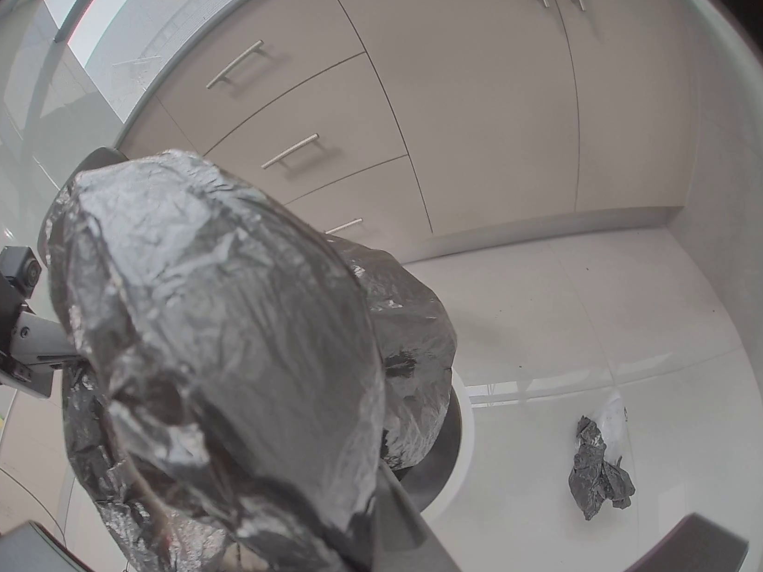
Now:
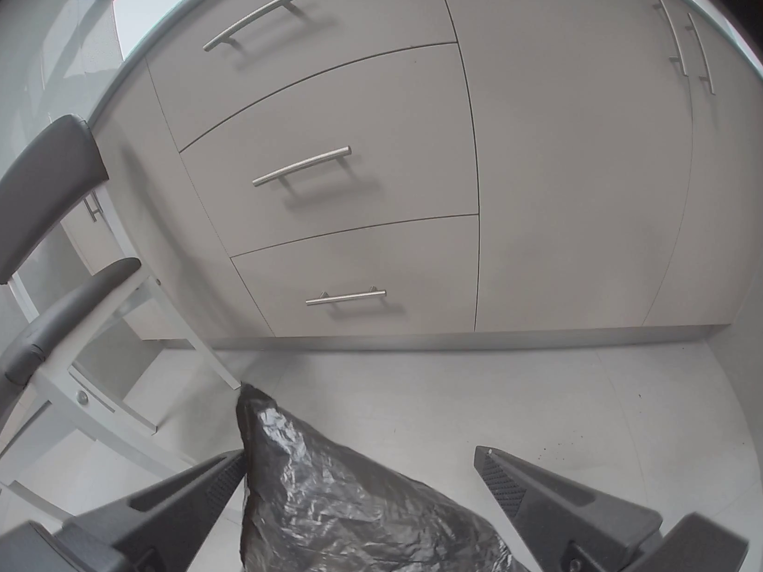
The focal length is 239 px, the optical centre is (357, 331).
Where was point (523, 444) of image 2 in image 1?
[483, 309]
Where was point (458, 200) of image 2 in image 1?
[392, 149]
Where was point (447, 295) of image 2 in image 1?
[405, 213]
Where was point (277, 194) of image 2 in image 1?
[279, 171]
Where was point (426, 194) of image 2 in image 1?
[371, 150]
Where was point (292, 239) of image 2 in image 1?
[294, 198]
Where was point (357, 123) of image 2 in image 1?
[318, 117]
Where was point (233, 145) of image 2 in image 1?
[242, 146]
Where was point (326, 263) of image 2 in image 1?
[319, 209]
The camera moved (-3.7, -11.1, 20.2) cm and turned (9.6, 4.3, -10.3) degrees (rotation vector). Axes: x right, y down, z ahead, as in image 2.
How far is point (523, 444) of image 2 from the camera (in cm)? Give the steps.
Same point in image 1: (483, 309)
Lens distortion: too large to triangulate
Depth: about 34.8 cm
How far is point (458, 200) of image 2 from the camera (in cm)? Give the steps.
Same point in image 1: (392, 149)
Lens distortion: too large to triangulate
Depth: about 28.1 cm
